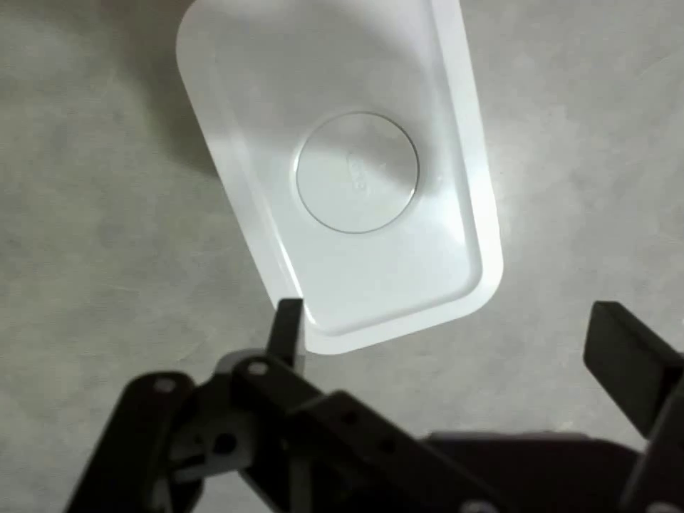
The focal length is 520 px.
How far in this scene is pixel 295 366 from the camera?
0.128 m

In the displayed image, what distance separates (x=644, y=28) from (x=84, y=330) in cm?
46.4

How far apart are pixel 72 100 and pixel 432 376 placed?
0.350 meters

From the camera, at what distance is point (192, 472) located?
0.364 feet

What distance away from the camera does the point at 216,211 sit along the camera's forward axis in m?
0.382

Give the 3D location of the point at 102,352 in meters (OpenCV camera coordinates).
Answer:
(-0.192, 0.077, 0.424)

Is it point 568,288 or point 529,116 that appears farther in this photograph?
point 568,288

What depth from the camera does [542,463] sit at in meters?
0.089

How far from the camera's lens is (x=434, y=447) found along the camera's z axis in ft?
0.303

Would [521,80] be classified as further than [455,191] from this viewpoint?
Yes

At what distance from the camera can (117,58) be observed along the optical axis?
0.334m

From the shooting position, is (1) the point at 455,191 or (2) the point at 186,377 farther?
(1) the point at 455,191

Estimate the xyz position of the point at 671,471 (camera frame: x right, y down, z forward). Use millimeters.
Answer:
(49, 32, 76)

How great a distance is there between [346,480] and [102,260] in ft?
1.169

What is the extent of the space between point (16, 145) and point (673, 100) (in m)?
0.459

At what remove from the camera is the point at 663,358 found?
0.407ft

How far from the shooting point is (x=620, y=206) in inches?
16.01

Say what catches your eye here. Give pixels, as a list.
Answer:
- round button (358, 173)
- lid (387, 278)
